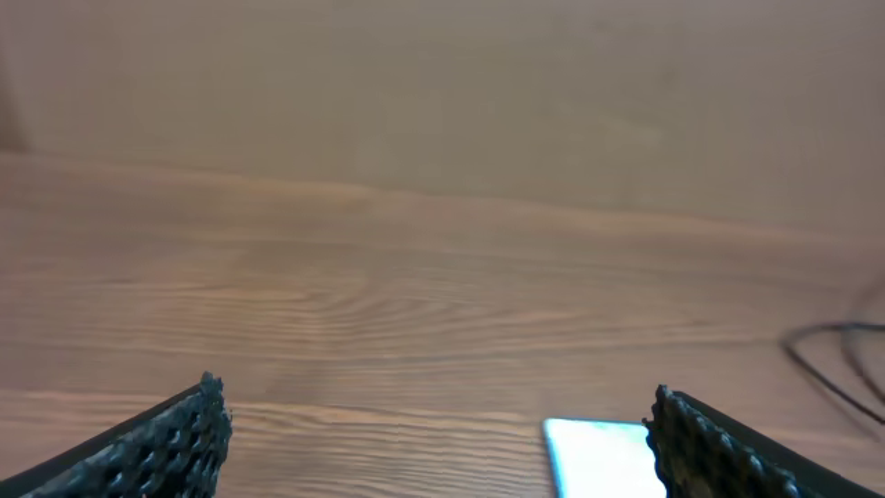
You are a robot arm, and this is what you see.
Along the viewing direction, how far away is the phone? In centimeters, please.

Around 27.7 cm

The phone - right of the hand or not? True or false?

True

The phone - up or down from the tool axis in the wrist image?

Down

